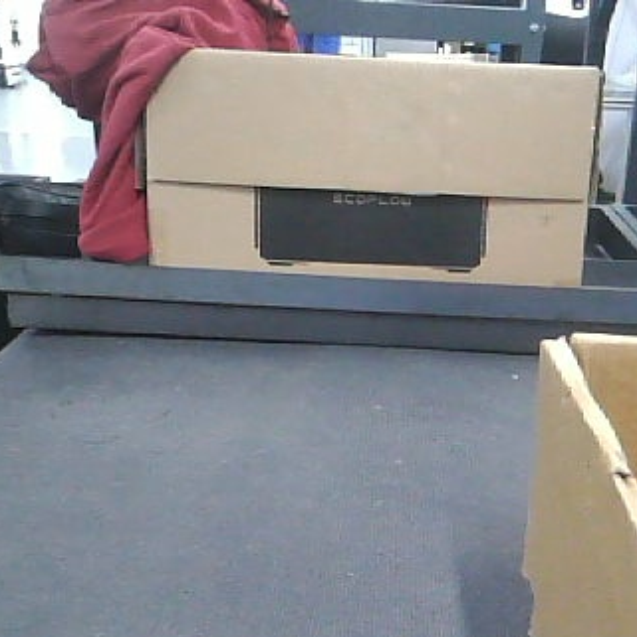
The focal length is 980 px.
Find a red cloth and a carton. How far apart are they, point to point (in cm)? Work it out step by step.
Red cloth: at (108, 50), depth ≈ 97.3 cm
Carton: at (288, 163), depth ≈ 97.4 cm
Offset across the image ≈ 20.9 cm
Depth offset = 97.4 - 97.3 = 0.1 cm
Straight-line distance = √(offset across the image² + depth offset²) = √(20.9² + 0.1²) = 20.9 cm
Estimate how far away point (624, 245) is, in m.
1.181
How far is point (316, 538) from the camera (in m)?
0.677
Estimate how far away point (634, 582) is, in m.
0.331
